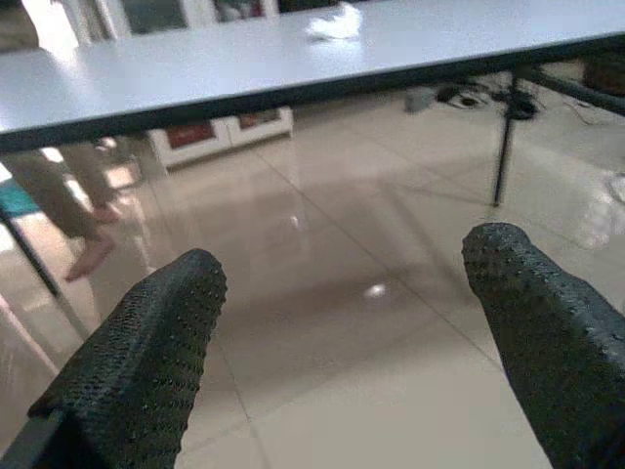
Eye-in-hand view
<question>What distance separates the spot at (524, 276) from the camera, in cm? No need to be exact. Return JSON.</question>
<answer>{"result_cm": 8}</answer>
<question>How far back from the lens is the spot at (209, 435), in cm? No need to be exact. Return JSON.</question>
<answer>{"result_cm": 80}</answer>
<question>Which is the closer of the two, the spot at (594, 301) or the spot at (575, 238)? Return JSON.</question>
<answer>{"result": "spot at (594, 301)"}</answer>
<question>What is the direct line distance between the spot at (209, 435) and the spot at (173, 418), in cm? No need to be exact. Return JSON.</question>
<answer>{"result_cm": 84}</answer>
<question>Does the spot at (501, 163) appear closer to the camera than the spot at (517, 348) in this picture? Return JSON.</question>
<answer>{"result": false}</answer>
